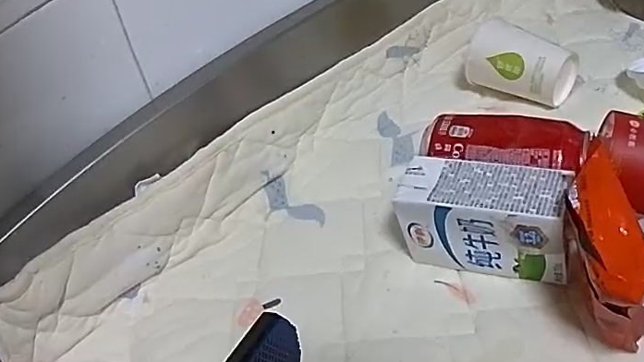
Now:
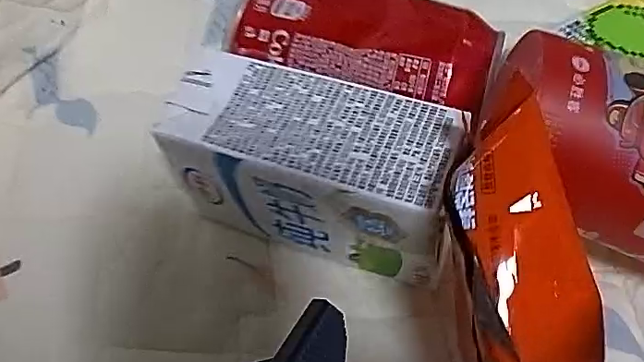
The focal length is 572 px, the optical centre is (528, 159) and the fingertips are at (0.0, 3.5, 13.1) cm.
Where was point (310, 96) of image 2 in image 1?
[485, 173]
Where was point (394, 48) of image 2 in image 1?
[526, 146]
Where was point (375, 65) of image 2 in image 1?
[517, 156]
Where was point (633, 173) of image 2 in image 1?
out of view
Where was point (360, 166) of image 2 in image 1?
[520, 202]
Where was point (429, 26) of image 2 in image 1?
[545, 133]
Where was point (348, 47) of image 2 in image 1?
[500, 148]
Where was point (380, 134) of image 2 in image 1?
[528, 186]
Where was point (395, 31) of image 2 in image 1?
[526, 138]
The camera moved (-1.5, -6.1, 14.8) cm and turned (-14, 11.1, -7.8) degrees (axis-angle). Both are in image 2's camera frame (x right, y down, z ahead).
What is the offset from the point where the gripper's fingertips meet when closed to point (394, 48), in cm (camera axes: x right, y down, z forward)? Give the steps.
Same point in image 1: (526, 146)
Lens distortion: too large to triangulate
Depth: about 20.8 cm
Right of the camera: about -5.1 cm
Down from the camera: about -4.2 cm
From the fingertips = (right, down, depth) - fingertips = (-5.1, -4.2, 20.8) - (0.0, 3.5, 13.1) = (-5.1, -7.7, 7.7) cm
Between the fingers? no
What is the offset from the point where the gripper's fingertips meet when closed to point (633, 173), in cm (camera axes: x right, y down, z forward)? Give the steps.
Same point in image 1: out of view, so can't triangulate
Depth: about 16.8 cm
Right of the camera = (x - centre x) * depth / focal length = (633 - 528) * 16.8 / 572 = 3.1 cm
Down from the camera = (y - centre y) * depth / focal length = (173 - 159) * 16.8 / 572 = 0.4 cm
From the fingertips = (right, down, depth) - fingertips = (3.1, 0.4, 16.8) - (0.0, 3.5, 13.1) = (3.1, -3.1, 3.7) cm
Between the fingers? no
